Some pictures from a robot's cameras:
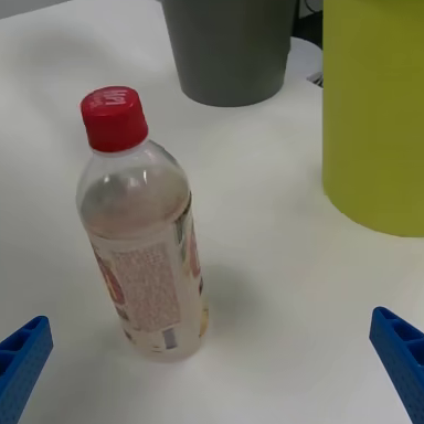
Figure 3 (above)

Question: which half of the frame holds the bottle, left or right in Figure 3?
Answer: Left.

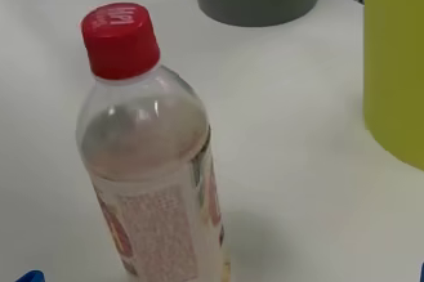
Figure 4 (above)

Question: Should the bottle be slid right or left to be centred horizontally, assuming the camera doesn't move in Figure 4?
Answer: Right.

